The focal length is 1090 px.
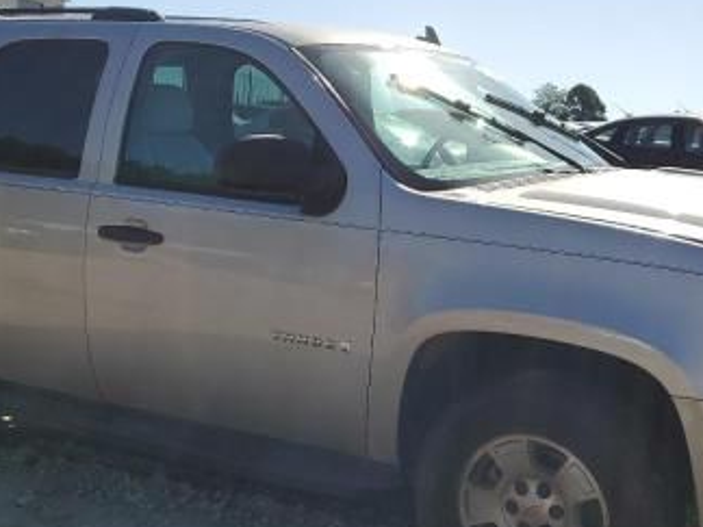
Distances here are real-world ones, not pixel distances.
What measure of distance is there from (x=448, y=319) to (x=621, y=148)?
42.6 feet

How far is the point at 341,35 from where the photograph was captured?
14.5 ft

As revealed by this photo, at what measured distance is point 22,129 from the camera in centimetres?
462

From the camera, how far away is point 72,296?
4.39m

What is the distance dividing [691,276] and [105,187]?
227cm

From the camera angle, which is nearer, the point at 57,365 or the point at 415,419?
the point at 415,419

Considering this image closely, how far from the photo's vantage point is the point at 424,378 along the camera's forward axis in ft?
12.2

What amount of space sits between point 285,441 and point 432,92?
1.47 meters

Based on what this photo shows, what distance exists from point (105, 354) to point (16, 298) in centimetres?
51

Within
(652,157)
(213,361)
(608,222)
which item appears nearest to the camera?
(608,222)

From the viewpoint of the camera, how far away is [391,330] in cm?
362

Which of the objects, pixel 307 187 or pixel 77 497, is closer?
pixel 307 187

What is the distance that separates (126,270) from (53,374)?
70cm

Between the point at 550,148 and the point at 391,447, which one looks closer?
the point at 391,447

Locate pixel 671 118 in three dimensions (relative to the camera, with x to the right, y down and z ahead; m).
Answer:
(4.54, -2.05, 15.64)

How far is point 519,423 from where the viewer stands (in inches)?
134

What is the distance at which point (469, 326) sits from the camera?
11.4ft

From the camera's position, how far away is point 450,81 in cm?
456

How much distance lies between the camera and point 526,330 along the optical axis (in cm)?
336

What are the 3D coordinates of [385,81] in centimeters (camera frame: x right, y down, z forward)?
(13, -68, 420)

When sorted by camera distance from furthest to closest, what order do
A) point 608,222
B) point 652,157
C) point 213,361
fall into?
point 652,157 → point 213,361 → point 608,222

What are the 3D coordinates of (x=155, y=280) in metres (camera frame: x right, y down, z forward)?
(-0.74, 0.07, 4.14)

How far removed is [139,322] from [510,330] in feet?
5.08
